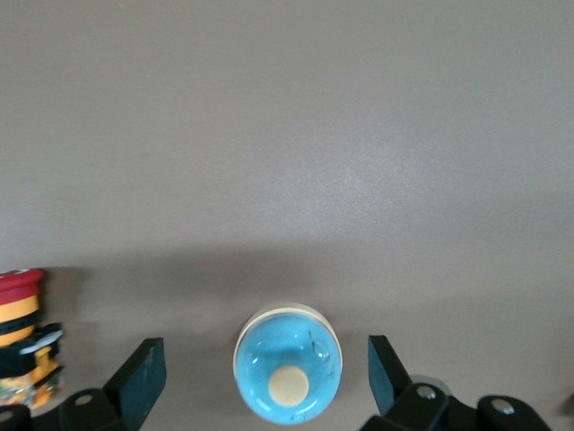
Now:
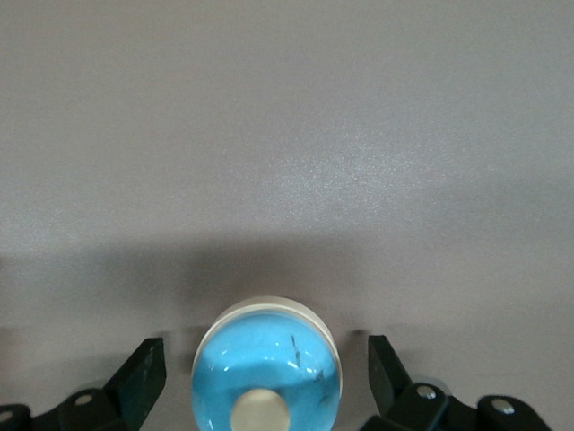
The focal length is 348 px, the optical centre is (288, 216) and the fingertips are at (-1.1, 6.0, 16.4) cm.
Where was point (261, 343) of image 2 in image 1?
[287, 336]
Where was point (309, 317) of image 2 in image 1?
[319, 318]
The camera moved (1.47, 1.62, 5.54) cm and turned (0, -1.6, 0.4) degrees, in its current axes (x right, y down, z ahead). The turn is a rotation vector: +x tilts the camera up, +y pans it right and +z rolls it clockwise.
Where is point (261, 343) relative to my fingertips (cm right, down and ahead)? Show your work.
Same point in image 1: (287, 336)
Lens distortion: small
With the camera's turn undone = (287, 336) rotated by (0, 1.6, -0.4) degrees = (298, 336)
Disparity in x = 298 - 261 = 37 px
Pixels from centre = 298 - 288 = 10 px
Depth = (focal length × move right - pixels from centre × move ahead) / disparity = (348 × 1.47 - 10 × 5.54) / 37 = (511.56 - 55.4) / 37 = 456.16 / 37 = 12.3 cm
Right of the camera = (x - centre x) × depth / focal length = (261 - 288) × 12.3 / 348 = -1.0 cm
Down from the camera = (y - centre y) × depth / focal length = (343 - 216) × 12.3 / 348 = 4.5 cm
Offset = (right, down, depth) - fingertips = (-1.0, 4.5, 12.3) - (-1.1, 6.0, 16.4) = (0.1, -1.5, -4.1) cm
Would closing now pinch that exact spot? no
